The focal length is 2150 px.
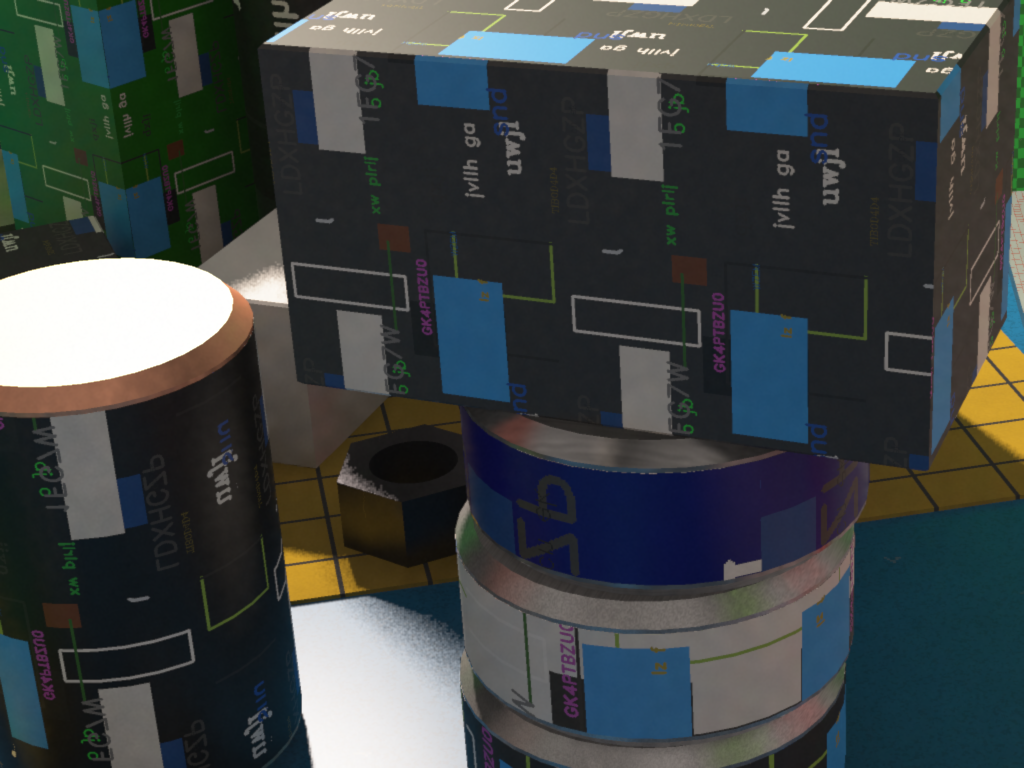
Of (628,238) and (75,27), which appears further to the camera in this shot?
(75,27)

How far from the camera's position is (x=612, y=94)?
1.261ft

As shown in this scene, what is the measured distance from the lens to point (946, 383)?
15.63 inches

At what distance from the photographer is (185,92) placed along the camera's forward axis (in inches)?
28.44

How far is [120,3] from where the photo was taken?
0.69 m

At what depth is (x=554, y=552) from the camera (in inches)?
16.76

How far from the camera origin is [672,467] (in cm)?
40.9

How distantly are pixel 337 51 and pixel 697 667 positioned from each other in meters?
0.14

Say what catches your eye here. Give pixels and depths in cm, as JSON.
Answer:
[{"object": "nut", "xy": [403, 495], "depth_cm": 56.9}]

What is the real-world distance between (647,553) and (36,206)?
1.318 feet

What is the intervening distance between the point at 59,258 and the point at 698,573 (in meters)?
0.34

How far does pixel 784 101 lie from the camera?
37.2cm

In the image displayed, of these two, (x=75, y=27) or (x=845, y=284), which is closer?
(x=845, y=284)

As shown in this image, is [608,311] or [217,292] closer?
[608,311]

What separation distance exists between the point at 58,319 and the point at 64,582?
0.06 meters

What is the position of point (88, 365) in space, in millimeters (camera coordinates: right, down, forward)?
(-88, -4, 445)

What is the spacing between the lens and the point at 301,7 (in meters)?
0.67

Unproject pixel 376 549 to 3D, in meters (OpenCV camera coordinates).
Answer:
(-0.036, 0.045, 0.579)
